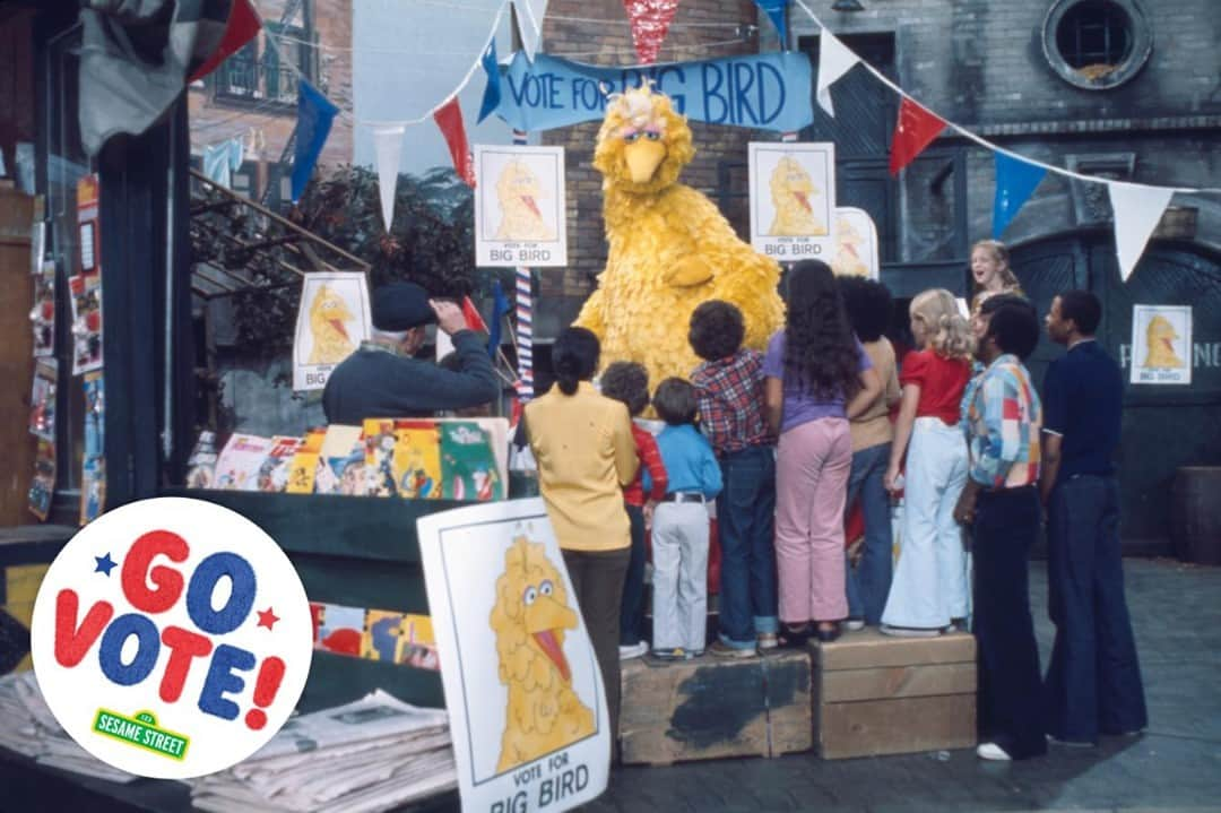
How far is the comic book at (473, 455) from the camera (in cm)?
323.0
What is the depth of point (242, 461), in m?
3.77
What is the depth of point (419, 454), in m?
3.26
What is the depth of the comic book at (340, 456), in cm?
344.3
